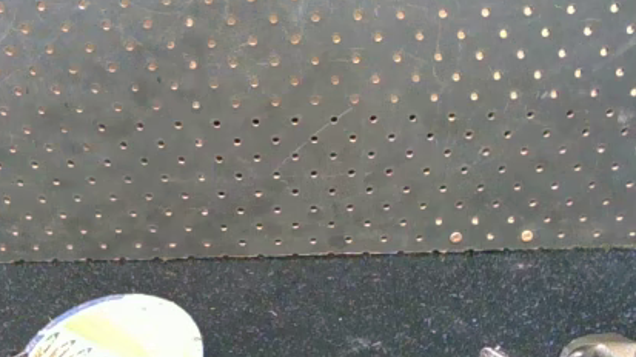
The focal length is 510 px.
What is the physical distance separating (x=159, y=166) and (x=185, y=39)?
88mm

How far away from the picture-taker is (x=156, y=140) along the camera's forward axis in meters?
0.332

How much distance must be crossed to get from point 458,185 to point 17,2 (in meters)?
0.310

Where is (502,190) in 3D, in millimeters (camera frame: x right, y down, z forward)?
(126, 9, 368)

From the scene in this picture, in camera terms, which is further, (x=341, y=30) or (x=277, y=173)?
(x=277, y=173)

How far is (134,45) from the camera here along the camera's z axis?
1.012ft

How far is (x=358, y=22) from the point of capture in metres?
0.317

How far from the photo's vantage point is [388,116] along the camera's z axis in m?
0.341

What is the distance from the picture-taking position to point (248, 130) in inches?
13.19

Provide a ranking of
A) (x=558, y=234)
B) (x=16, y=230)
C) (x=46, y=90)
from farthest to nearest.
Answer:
(x=558, y=234) → (x=16, y=230) → (x=46, y=90)

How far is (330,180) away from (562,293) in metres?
0.169

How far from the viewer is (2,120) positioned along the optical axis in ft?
1.040

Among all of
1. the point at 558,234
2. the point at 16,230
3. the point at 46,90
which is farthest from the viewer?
the point at 558,234

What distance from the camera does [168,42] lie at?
310 mm

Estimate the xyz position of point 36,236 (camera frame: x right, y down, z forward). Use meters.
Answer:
(-0.209, 0.043, 0.350)

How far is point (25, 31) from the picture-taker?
0.299 metres

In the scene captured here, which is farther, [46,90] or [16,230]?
[16,230]

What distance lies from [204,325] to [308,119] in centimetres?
14.9

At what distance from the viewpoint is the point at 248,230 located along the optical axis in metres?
0.362

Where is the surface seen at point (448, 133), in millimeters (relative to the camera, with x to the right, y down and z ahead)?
(85, -30, 349)

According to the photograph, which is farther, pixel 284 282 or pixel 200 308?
pixel 284 282

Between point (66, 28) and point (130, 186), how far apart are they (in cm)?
11.0

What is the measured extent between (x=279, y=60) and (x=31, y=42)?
6.18 inches
